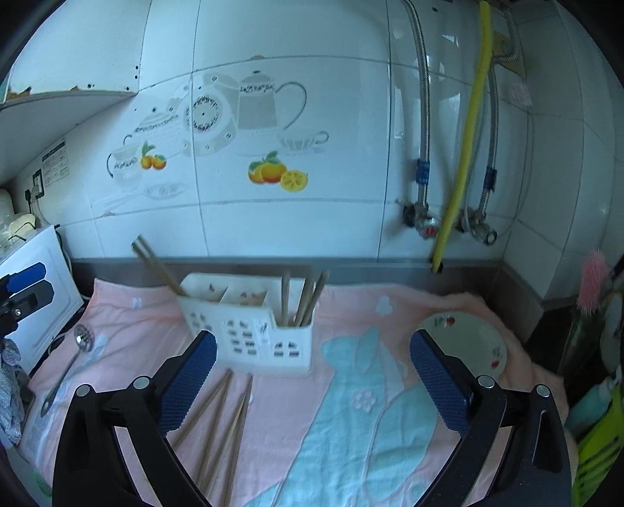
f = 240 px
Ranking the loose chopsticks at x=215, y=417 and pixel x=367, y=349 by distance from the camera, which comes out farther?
That would be pixel x=367, y=349.
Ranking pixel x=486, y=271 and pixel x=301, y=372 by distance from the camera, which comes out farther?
That would be pixel x=486, y=271.
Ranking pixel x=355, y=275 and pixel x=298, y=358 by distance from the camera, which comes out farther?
That would be pixel x=355, y=275.
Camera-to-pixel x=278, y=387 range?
The camera is 0.329 m from pixel x=278, y=387.
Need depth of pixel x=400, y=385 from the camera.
0.325 m, roughly.
